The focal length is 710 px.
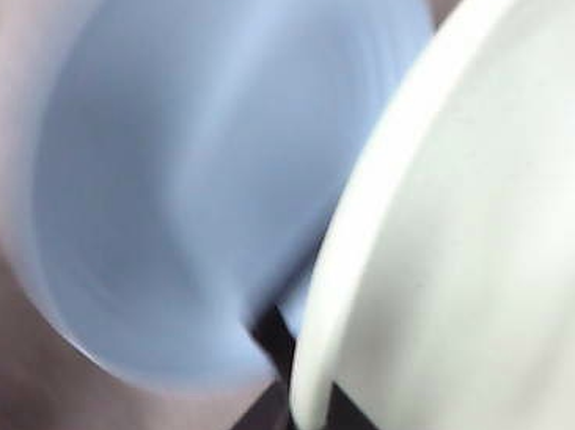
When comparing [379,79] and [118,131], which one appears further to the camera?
[379,79]

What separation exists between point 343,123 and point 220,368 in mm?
127

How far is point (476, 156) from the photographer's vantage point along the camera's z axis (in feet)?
0.431

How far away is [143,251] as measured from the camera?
0.293 m

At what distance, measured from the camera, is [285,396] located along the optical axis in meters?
0.117

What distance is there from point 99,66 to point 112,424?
202 millimetres

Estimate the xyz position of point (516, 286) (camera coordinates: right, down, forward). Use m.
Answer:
(0.048, 0.015, 0.148)

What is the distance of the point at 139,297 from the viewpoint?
294 millimetres

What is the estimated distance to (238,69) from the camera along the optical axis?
0.293 m

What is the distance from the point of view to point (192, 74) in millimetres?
281

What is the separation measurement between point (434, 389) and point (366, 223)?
0.200ft

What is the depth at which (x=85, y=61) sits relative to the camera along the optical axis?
0.245 m

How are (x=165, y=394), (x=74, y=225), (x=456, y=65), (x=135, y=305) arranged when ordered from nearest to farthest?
(x=456, y=65)
(x=74, y=225)
(x=135, y=305)
(x=165, y=394)

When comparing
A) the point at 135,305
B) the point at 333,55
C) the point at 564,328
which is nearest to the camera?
the point at 564,328

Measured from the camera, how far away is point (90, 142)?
258mm

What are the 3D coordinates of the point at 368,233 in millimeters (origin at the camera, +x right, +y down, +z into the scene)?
(11, 3, 98)

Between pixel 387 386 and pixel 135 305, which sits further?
pixel 135 305

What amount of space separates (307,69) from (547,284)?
7.27 inches

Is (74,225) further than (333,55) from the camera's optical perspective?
No

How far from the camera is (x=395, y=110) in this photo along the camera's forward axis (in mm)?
100

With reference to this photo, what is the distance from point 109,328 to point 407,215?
186 mm

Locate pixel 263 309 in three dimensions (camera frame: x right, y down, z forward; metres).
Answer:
(-0.010, 0.040, 0.297)

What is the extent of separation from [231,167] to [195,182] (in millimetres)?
18
